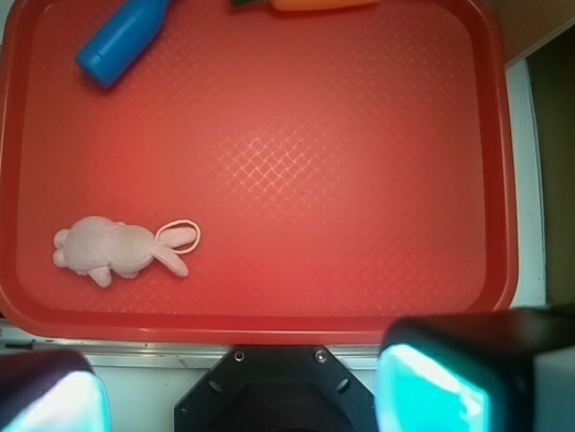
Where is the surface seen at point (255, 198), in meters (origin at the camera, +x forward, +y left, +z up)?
(0.299, 0.026, 0.014)

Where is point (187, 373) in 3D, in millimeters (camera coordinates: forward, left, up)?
(283, 80, -128)

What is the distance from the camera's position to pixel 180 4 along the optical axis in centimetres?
30.9

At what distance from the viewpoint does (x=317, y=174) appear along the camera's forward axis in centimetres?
30.9

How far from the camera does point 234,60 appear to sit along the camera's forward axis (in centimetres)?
31.0

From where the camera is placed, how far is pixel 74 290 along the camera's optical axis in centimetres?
27.0

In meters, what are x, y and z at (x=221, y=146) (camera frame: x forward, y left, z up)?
(0.300, 0.054, 0.058)

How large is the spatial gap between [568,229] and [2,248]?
1.547 ft

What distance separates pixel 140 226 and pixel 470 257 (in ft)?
0.911

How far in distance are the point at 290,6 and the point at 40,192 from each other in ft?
0.863

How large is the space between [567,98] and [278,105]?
24.8cm

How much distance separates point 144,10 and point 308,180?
19.3 centimetres

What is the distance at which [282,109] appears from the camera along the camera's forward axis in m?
0.311

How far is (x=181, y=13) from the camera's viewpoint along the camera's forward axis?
12.13 inches

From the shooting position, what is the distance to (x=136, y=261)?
263 millimetres

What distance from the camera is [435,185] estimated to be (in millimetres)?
322

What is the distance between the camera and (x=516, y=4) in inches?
12.35

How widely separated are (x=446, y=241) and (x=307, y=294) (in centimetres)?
12.6
